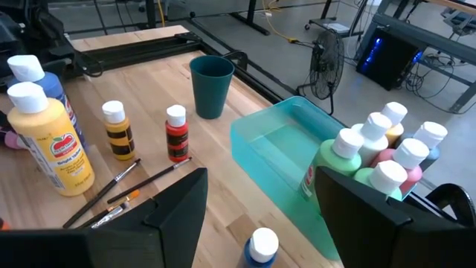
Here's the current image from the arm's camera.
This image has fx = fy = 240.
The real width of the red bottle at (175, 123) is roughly 3 cm.
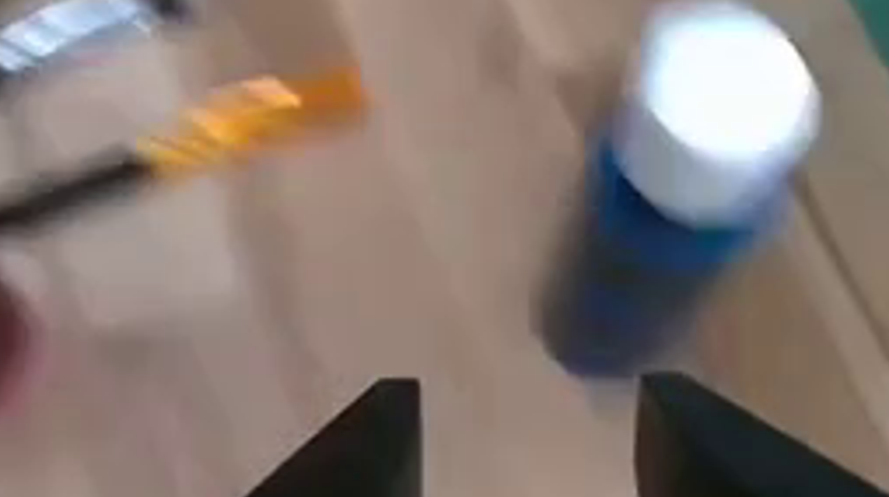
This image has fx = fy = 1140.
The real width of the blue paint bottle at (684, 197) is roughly 3 cm.
